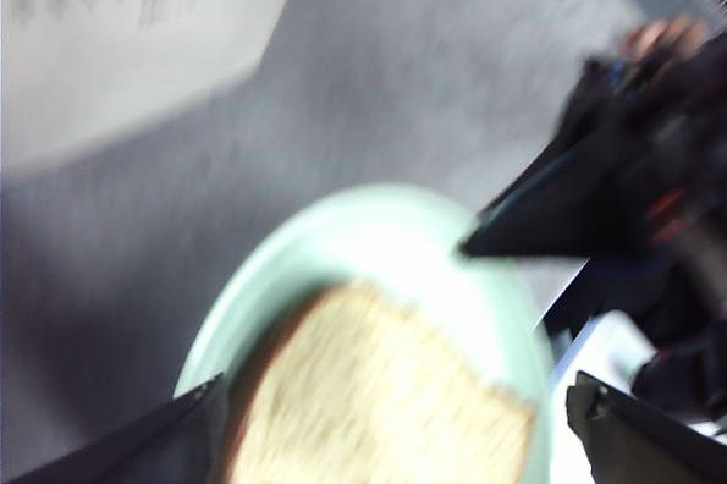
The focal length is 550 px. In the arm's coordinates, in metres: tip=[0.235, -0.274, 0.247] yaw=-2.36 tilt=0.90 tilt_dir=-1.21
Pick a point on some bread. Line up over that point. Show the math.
Bread: at (378, 462)
Going straight down, the gripper lands at: (337, 440)
Error right in the image: about 0.013 m
Error up in the image: about -0.006 m
Image right, in the arm's axes = (cos(yaw), sin(yaw)) = (cos(-2.36), sin(-2.36)) = (-0.710, -0.704)
Image up, in the arm's axes = (-sin(yaw), cos(yaw)) = (0.704, -0.710)
Move = error right * image right + error up * image up = 0.013 * (-0.710, -0.704) + (-0.006) * (0.704, -0.710) = (-0.013, -0.005) m
New position = tip + move = (0.235, -0.274) + (-0.013, -0.005) = (0.222, -0.279) m
Distance to move = sqrt((-0.013)^2 + (-0.005)^2) = 0.014 m
Already lined up (within 0.02 m)? 0.014 < 0.02, so yes
